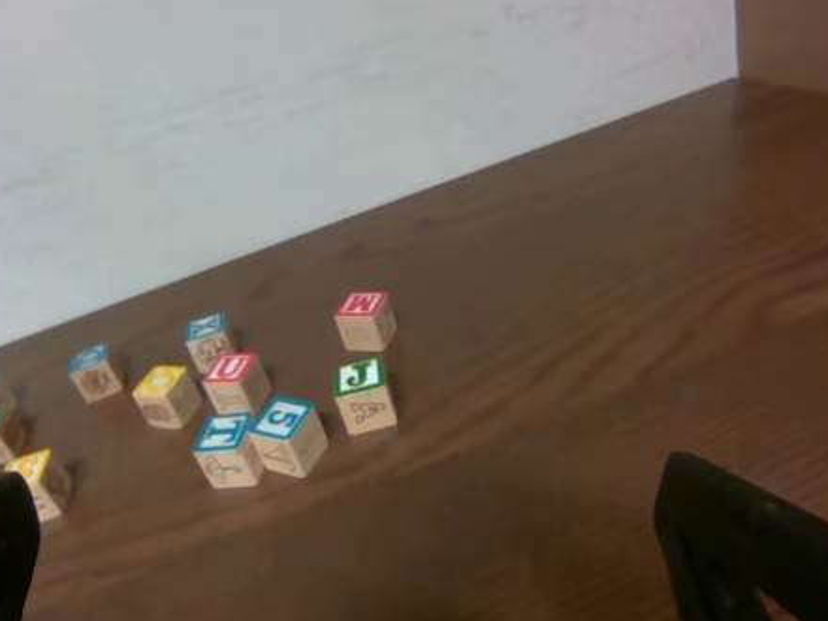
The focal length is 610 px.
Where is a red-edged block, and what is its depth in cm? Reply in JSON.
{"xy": [366, 320], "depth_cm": 41.1}
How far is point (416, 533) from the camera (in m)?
0.290
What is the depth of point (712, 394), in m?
0.305
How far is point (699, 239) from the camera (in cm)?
41.9
